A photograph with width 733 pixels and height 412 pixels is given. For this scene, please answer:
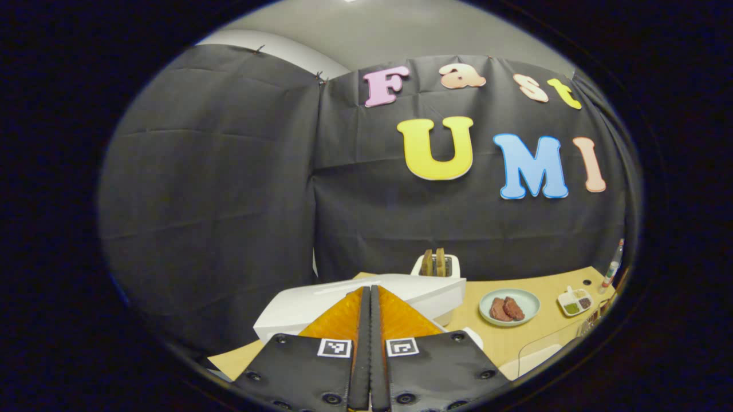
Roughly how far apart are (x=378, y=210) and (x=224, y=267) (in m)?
0.79

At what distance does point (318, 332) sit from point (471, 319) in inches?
19.62

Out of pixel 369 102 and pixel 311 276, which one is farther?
pixel 311 276

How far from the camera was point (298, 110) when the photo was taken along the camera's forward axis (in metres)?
0.95

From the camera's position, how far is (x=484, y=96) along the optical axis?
59.8 cm

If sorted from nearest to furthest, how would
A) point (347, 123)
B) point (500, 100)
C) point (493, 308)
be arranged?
point (493, 308)
point (500, 100)
point (347, 123)

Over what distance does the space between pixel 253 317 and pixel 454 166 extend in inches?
50.41

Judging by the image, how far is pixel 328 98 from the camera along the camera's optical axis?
107.3cm

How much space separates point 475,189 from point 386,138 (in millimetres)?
506

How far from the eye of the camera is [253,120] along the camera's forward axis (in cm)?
70.4

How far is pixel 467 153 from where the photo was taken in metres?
0.67

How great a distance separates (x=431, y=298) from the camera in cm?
14.9

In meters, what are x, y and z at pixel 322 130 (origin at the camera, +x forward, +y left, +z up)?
(1.052, 0.285, 0.562)

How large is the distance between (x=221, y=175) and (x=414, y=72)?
1.20m

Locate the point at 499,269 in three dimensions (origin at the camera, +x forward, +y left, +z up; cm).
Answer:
(60.0, -57.3, -30.3)

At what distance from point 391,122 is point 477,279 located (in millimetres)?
955

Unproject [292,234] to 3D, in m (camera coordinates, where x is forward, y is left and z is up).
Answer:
(0.925, 0.403, -0.166)

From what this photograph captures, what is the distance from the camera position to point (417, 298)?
14.4 cm

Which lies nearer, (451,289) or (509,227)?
(451,289)

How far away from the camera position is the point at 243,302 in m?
0.63

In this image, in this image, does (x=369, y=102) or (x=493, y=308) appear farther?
(x=369, y=102)

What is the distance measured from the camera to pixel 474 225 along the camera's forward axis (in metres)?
0.67

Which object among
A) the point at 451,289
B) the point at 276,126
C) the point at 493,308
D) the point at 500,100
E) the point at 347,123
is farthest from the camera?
the point at 347,123
